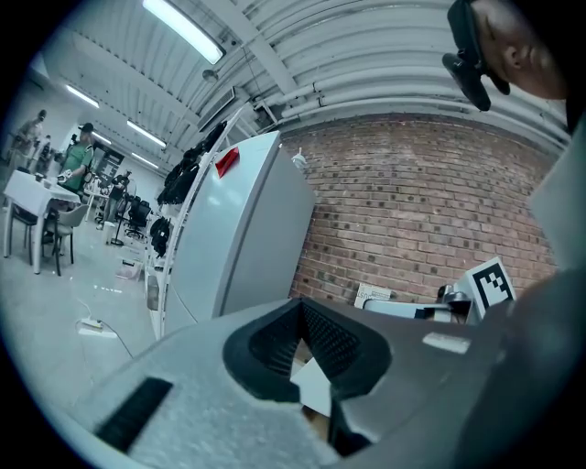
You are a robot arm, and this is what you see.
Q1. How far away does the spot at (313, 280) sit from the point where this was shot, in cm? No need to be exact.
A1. The camera is 89 centimeters from the spot at (313, 280).

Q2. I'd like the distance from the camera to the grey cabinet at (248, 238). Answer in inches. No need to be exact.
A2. The grey cabinet at (248, 238) sits about 20 inches away.

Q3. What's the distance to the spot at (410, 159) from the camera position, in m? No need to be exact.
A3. About 0.77 meters from the camera.

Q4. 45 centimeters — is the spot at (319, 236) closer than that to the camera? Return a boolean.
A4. False

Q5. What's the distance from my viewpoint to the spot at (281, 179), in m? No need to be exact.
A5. It's roughly 0.62 meters from the lens.

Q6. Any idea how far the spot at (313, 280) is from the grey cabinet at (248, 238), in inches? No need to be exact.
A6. About 23 inches.

